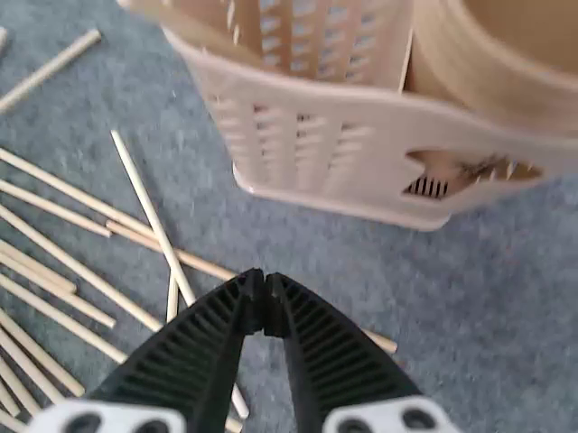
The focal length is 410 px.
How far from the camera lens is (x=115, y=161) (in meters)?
0.27

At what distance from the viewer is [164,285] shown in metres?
0.25

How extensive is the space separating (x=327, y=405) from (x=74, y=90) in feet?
0.92

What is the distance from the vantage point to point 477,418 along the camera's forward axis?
23.9 centimetres

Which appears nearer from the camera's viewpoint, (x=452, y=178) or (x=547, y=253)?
(x=452, y=178)

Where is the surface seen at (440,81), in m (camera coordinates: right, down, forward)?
(0.040, -0.038, 0.115)

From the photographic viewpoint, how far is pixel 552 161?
0.13m

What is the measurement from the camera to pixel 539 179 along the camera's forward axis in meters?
0.15

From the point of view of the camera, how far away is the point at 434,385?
0.796 ft

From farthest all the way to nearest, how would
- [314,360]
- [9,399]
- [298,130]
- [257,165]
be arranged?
[9,399] > [257,165] > [298,130] > [314,360]

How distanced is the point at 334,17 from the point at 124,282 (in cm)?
19.2

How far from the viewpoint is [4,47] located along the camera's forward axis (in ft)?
0.93

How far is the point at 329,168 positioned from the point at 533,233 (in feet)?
0.52

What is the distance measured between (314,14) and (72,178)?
7.26 inches

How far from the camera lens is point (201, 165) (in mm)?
267

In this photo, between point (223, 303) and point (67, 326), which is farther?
point (67, 326)

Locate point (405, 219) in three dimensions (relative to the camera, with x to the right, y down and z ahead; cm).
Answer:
(6.7, 0.2, 25.4)

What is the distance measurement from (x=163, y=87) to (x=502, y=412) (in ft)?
0.97

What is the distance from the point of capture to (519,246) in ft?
0.85

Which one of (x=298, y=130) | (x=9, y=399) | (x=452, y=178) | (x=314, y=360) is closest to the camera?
(x=314, y=360)

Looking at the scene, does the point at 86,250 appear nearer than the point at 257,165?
No

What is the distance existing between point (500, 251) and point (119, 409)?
0.24m

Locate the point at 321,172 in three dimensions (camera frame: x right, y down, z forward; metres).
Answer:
(0.011, -0.021, 0.197)
